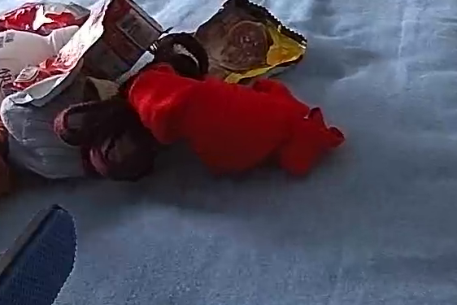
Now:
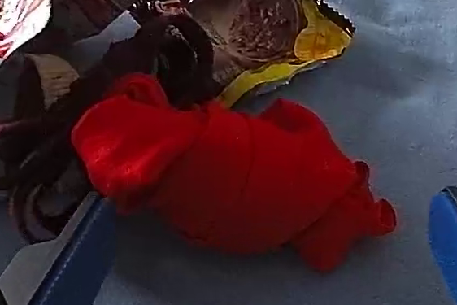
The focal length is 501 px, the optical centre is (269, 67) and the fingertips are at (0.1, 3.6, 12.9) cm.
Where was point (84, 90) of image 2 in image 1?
[130, 84]
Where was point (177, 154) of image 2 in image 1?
[190, 93]
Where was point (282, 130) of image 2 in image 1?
[258, 91]
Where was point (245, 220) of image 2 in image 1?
[238, 139]
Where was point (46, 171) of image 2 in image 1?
[112, 127]
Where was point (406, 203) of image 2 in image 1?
[353, 132]
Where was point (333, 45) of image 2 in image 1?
[293, 53]
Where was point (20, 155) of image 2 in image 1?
[94, 125]
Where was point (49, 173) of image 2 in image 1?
[114, 129]
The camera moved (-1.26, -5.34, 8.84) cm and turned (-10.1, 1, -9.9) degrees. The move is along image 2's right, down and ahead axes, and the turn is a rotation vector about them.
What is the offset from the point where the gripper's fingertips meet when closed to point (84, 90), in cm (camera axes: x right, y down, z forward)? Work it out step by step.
In image 1: (130, 84)
Lens distortion: small
Without the rotation = (130, 84) rotated by (10.1, -1, 9.9) degrees = (125, -30)
Parallax in y = -30 - 90 = -120 px
Pixels from centre = -30 - 67 = -97 px
Depth = (focal length * move down - pixels from centre * move ahead) / parallax = (501 * (-5.34) - (-97) * 8.84) / (-120) = (-2675.34 - (-857.48)) / (-120) = -1817.86 / (-120) = 15.1 cm
Right of the camera ~ -5.9 cm
Down from the camera ~ 0.7 cm
From the fingertips = (right, down, depth) - fingertips = (-5.9, 0.7, 15.1) - (0.1, 3.6, 12.9) = (-6.0, -2.9, 2.2) cm
Is that point where the fingertips would close? no
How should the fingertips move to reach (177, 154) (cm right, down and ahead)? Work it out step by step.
In image 1: (190, 93)
Lens distortion: small
Without the rotation = (190, 93) rotated by (10.1, -1, 9.9) degrees = (185, -10)
Parallax in y = -10 - 154 = -164 px
Pixels from centre = -10 - 67 = -77 px
Depth = (focal length * move down - pixels from centre * move ahead) / parallax = (501 * (-5.34) - (-77) * 8.84) / (-164) = (-2675.34 - (-680.68)) / (-164) = -1994.66 / (-164) = 12.2 cm
Right of the camera = (x - centre x) * depth / focal length = (177 - 269) * 12.2 / 501 = -2.2 cm
Down from the camera = (y - centre y) * depth / focal length = (154 - 67) * 12.2 / 501 = 2.1 cm
From the fingertips = (right, down, depth) - fingertips = (-2.2, 2.1, 12.2) - (0.1, 3.6, 12.9) = (-2.3, -1.5, -0.7) cm
Is that point where the fingertips would close? maybe
